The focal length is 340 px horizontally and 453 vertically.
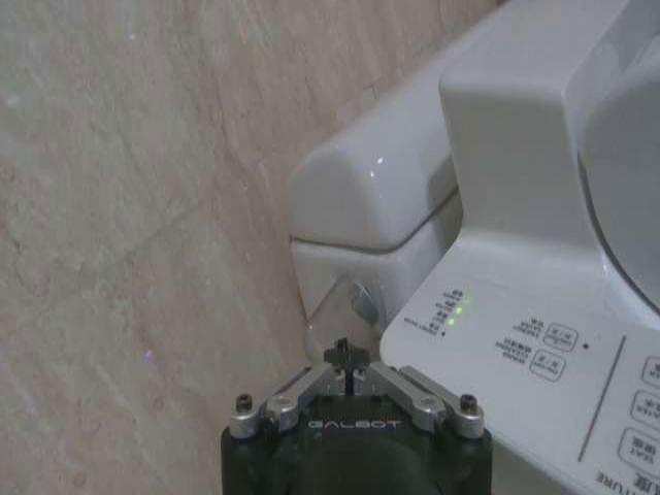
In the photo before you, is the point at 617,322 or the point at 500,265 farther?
the point at 500,265

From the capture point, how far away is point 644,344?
0.544 feet

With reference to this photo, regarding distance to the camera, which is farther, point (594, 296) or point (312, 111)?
point (312, 111)

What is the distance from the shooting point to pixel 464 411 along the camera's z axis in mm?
126

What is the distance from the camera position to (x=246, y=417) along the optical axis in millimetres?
124

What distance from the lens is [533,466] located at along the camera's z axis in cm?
14.8

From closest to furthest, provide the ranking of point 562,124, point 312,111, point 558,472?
point 558,472, point 562,124, point 312,111

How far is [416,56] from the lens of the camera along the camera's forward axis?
0.522m

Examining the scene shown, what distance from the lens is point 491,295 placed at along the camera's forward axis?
218 mm

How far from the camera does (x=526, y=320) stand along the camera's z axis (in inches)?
7.77

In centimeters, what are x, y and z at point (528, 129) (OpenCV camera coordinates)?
(11.9, -5.7, 19.9)

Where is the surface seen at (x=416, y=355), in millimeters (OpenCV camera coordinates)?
(52, 46, 206)

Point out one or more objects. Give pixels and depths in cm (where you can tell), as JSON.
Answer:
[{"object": "panel", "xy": [535, 383], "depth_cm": 17.0}, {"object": "round metal flush button", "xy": [363, 299]}]

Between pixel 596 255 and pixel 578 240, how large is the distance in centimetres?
1.1

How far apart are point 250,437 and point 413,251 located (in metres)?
0.216

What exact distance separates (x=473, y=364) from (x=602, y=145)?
11.4cm

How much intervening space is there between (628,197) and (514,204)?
0.194ft

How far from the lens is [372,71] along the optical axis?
499 millimetres
